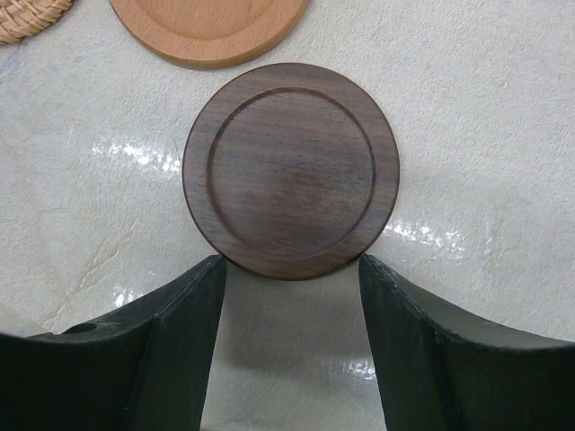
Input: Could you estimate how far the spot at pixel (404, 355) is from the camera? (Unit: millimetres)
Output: The camera is 89 millimetres from the spot at pixel (404, 355).
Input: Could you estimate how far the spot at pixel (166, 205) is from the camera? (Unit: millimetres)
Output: The camera is 153 millimetres from the spot at pixel (166, 205).
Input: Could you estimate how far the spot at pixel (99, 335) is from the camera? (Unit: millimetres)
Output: The camera is 65 millimetres from the spot at pixel (99, 335).
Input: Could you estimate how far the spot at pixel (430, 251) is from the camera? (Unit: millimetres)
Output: The camera is 152 millimetres from the spot at pixel (430, 251).
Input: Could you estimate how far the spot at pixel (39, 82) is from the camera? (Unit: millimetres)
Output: The camera is 153 millimetres from the spot at pixel (39, 82).
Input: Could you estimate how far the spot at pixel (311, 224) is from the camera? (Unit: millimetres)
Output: The camera is 146 millimetres from the spot at pixel (311, 224).
